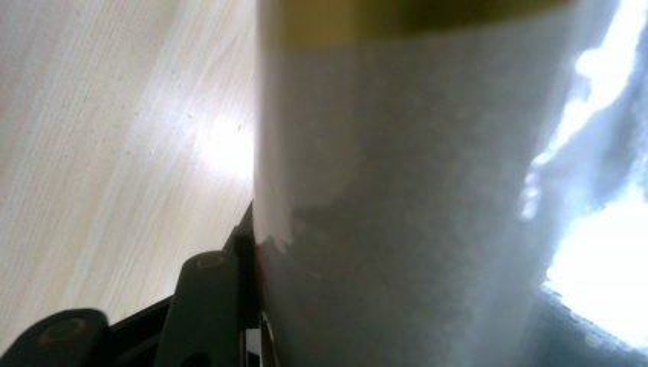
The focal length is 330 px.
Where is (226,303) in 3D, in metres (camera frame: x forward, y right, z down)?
(0.061, -0.018, 0.022)

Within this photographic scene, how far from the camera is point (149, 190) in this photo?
0.753 ft

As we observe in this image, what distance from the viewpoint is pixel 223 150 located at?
31.3 cm

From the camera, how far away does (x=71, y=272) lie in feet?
0.621

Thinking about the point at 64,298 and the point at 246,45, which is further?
the point at 246,45

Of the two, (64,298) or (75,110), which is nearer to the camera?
(75,110)

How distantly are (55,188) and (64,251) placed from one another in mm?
39

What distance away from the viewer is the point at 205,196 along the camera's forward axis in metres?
0.308

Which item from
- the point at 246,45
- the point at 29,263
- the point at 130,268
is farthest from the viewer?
the point at 246,45

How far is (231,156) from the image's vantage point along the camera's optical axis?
1.091 feet

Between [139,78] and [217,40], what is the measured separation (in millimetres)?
79

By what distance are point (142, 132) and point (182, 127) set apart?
0.039 meters

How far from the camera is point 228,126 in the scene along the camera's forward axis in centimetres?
30.6

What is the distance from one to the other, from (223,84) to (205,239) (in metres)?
0.156

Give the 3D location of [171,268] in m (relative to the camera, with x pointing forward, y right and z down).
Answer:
(0.294, -0.134, 0.075)

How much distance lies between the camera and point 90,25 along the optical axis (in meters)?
0.154

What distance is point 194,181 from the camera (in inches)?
11.10

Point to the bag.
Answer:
(413, 199)
